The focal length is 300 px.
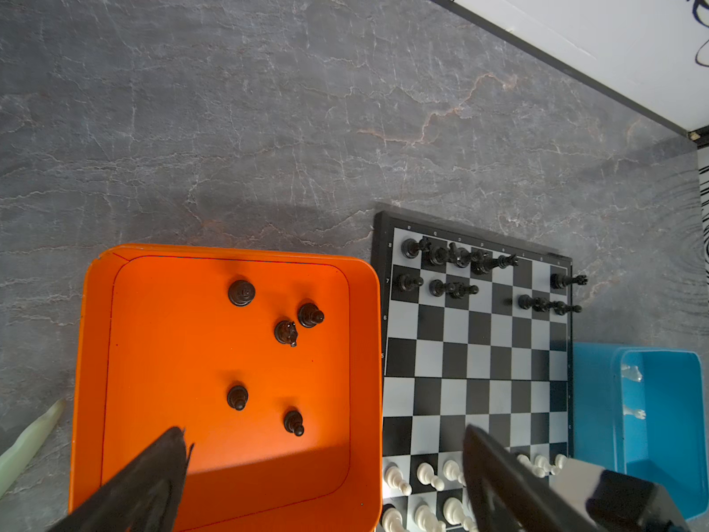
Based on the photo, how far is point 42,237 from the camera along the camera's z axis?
0.591 feet

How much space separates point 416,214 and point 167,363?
260mm

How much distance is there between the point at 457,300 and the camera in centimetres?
31.6

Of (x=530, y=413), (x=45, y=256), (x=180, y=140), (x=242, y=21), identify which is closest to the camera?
(x=45, y=256)

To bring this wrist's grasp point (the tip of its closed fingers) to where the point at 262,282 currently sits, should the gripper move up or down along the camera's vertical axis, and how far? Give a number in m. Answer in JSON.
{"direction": "up", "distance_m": 0.040}

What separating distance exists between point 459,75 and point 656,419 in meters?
0.520

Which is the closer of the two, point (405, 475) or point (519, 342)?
point (405, 475)

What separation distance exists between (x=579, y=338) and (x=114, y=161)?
0.547m

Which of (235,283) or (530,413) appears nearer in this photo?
(235,283)

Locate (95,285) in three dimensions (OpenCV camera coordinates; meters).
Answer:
(-0.148, 0.010, 0.156)

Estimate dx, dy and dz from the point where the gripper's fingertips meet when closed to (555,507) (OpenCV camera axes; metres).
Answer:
(0.051, -0.006, -0.027)

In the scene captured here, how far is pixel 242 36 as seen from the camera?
25.5cm

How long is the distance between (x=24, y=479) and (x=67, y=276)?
11.9 centimetres

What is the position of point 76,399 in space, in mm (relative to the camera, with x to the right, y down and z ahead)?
(-140, 63, 136)

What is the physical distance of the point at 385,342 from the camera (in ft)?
0.895

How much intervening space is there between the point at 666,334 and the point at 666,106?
379mm

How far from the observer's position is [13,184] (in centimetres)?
17.6

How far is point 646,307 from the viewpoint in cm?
50.5

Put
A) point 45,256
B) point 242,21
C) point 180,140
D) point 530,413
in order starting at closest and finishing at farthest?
point 45,256
point 180,140
point 242,21
point 530,413

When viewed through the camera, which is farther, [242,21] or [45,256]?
[242,21]

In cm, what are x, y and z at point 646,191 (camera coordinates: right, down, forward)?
(47.2, -11.3, 53.8)

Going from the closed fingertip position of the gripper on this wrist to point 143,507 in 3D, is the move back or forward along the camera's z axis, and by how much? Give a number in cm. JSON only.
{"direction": "back", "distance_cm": 2.6}

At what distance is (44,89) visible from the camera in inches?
7.43

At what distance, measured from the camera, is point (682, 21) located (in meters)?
0.447

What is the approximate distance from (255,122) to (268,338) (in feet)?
0.571

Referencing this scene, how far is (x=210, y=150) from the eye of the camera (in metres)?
0.234

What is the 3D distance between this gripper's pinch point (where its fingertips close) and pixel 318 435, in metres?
0.177
